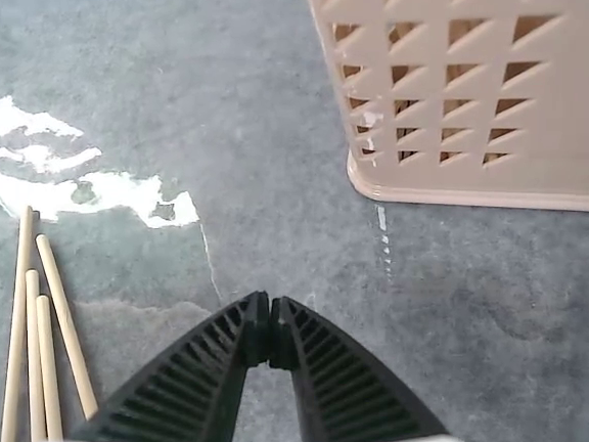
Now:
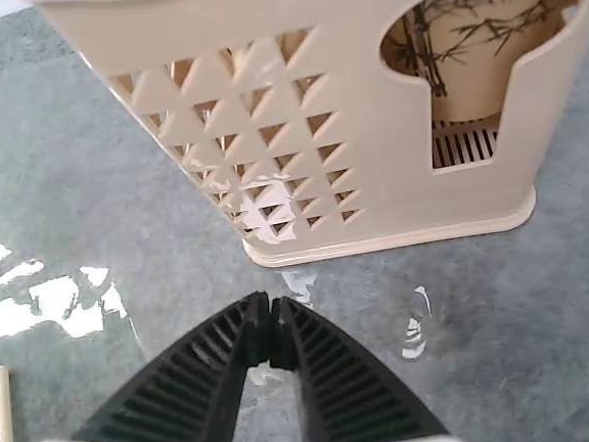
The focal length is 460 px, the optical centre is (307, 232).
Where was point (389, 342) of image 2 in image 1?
[496, 310]
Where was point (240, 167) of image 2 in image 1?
[401, 69]
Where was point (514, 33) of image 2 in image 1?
out of view
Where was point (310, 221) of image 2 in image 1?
[443, 156]
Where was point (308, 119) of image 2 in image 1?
[519, 19]
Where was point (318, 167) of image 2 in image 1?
[494, 89]
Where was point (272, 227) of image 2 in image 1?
[399, 154]
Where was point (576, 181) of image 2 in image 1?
out of view
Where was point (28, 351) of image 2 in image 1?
[100, 230]
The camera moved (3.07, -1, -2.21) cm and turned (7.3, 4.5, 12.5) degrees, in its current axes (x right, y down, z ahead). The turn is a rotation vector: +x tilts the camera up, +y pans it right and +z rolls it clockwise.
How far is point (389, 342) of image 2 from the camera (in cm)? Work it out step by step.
Match in image 1: (496, 310)
Lens distortion: small
Without the rotation = (496, 310) rotated by (-7.3, -4.5, -12.5) degrees = (478, 329)
Parallax in x = 478 - 389 = 89 px
Pixels from centre = 478 - 307 = 171 px
Depth = (focal length * move right - pixels from centre * move ahead) / parallax = (460 * 3.07 - 171 * (-2.21)) / 89 = (1412.2 - (-377.91)) / 89 = 1790.11 / 89 = 20.1 cm
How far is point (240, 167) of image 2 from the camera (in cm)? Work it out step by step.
Match in image 1: (401, 69)
Lens distortion: small
Without the rotation = (401, 69) rotated by (-7.3, -4.5, -12.5) degrees = (332, 122)
Parallax in x = 332 - 240 = 92 px
Pixels from centre = 332 - 307 = 25 px
Depth = (focal length * move right - pixels from centre * move ahead) / parallax = (460 * 3.07 - 25 * (-2.21)) / 92 = (1412.2 - (-55.25)) / 92 = 1467.45 / 92 = 16.0 cm
